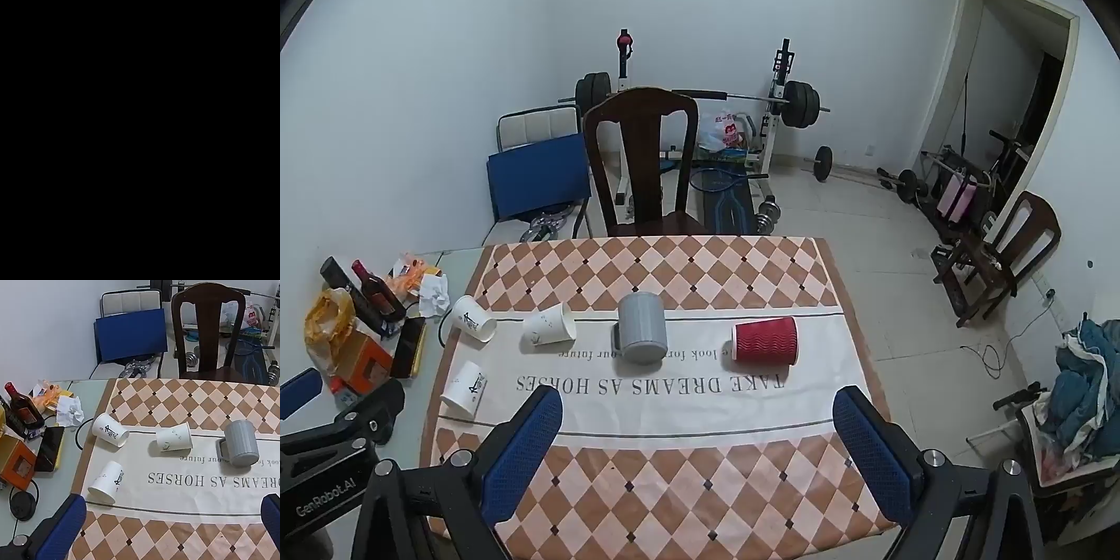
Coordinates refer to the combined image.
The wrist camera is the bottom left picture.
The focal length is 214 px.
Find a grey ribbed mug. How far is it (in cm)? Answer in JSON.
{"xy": [240, 448], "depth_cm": 50.2}
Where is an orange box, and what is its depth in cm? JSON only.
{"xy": [12, 462], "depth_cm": 45.3}
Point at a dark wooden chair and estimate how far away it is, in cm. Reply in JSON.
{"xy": [206, 333], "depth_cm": 109.0}
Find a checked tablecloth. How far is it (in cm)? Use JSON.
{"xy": [204, 548], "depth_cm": 43.5}
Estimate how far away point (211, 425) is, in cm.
63.1
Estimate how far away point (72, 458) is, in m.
0.582
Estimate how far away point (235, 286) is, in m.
1.796
